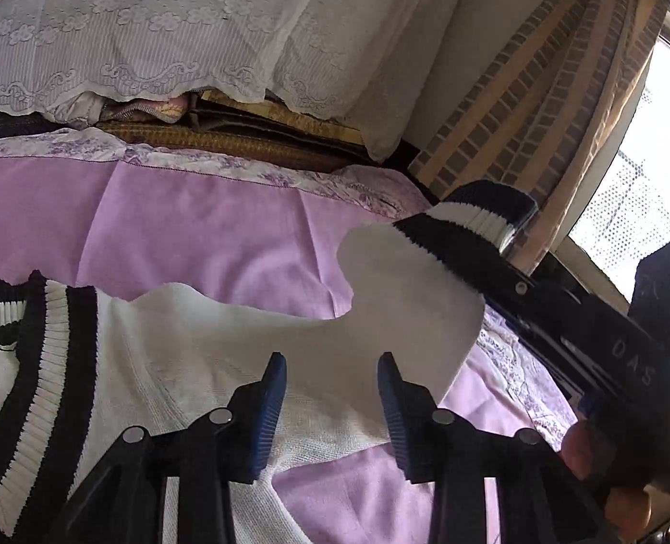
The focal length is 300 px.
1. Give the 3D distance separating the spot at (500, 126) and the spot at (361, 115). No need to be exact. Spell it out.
Thirty-four centimetres
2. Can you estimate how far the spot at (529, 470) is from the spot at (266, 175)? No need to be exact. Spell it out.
Forty-six centimetres
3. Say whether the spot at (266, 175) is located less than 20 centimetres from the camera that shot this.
Nope
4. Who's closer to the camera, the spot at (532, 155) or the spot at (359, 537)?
The spot at (359, 537)
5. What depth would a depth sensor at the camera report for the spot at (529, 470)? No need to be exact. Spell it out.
Five centimetres
